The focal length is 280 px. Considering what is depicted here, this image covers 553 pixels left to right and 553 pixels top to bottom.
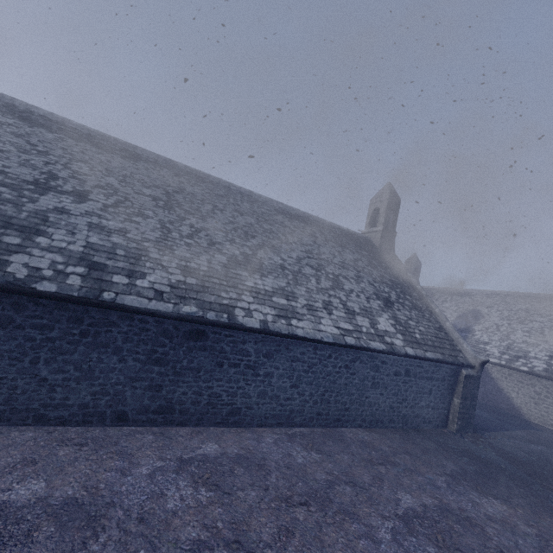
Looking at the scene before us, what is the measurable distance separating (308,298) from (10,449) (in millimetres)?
8237

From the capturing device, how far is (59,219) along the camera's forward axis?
291 inches

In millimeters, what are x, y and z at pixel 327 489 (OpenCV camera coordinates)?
(1129, 4679, 6074)

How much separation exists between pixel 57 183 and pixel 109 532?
8990 millimetres

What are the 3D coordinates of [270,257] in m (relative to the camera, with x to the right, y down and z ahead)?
(-0.22, -0.77, 10.93)

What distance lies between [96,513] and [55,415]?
9.46ft

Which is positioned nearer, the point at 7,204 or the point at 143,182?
the point at 7,204

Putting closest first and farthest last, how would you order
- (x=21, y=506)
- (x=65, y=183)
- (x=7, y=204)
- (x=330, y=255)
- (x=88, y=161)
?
(x=21, y=506) < (x=7, y=204) < (x=65, y=183) < (x=88, y=161) < (x=330, y=255)

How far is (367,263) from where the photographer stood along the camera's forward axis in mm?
15008

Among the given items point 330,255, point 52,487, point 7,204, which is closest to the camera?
point 52,487

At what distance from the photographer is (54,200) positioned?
782cm

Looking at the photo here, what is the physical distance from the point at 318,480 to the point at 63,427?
5845 millimetres

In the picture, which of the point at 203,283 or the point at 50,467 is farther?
the point at 203,283

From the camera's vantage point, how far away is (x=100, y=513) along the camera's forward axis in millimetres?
4266

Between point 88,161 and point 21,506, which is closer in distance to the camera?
point 21,506

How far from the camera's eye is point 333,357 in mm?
9297

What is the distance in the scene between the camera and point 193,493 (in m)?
5.09

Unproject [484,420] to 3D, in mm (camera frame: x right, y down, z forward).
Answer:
(11009, 7622, 14648)

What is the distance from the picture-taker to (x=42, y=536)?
374cm

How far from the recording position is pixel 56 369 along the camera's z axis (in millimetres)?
6109

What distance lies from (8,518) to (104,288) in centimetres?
412

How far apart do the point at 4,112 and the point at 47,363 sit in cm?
1015

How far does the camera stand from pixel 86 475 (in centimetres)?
495
